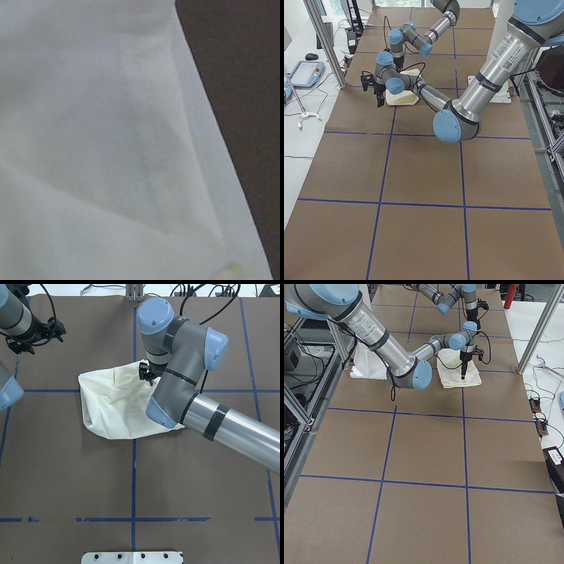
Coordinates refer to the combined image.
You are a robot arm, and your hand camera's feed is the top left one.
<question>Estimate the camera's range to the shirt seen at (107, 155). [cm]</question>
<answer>about 18.9 centimetres</answer>
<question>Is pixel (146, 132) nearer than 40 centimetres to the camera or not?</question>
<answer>yes</answer>
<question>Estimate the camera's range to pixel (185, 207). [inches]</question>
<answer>about 7.7 inches</answer>
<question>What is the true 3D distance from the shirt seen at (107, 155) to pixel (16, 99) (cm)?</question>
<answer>about 3.7 centimetres</answer>
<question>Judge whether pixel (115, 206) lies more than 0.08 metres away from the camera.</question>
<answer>yes</answer>
